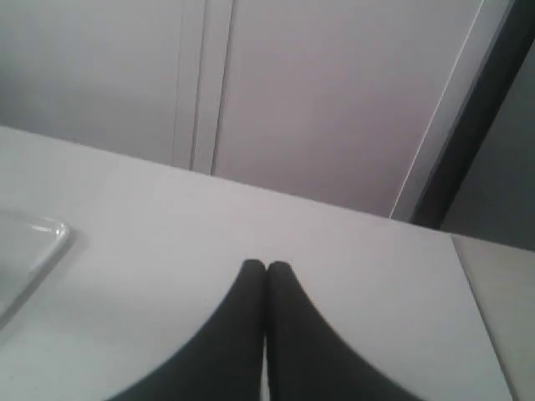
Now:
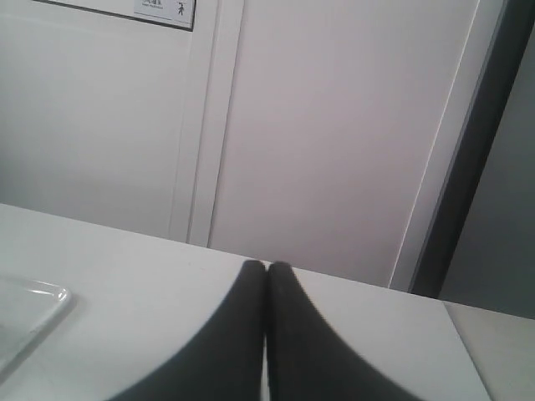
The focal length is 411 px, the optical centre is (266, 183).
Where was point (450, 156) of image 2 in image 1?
[476, 72]
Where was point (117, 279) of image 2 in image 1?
[116, 212]
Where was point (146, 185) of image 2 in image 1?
[146, 98]
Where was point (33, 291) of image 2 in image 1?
[31, 226]
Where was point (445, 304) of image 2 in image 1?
[453, 237]
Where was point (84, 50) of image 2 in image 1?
out of view
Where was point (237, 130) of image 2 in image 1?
[242, 39]
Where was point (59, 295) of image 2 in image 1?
[57, 231]
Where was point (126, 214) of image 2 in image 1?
[128, 129]
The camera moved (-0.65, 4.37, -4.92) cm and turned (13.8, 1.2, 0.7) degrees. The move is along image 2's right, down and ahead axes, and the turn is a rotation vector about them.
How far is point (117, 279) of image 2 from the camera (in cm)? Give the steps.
Same point in image 1: (116, 212)
Lens distortion: small
With the camera's turn undone = (116, 212) rotated by (-13.8, -1.2, -0.7) degrees = (100, 318)
Shift in y = 318 - 279 = 39 px
Pixels from centre = 318 - 183 = 135 px
Depth = (focal length × move down - pixels from centre × move ahead) / shift = (411 × 4.37 - 135 × (-4.92)) / 39 = (1796.07 - (-664.2)) / 39 = 2460.27 / 39 = 63.1 cm
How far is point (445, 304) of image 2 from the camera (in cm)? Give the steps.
Same point in image 1: (453, 237)
Lens distortion: small
With the camera's turn undone = (453, 237) rotated by (-13.8, -1.2, -0.7) degrees = (455, 340)
Shift in y = 340 - 304 = 36 px
Pixels from centre = 340 - 183 = 157 px
Depth = (focal length × move down - pixels from centre × move ahead) / shift = (411 × 4.37 - 157 × (-4.92)) / 36 = (1796.07 - (-772.44)) / 36 = 2568.51 / 36 = 71.3 cm
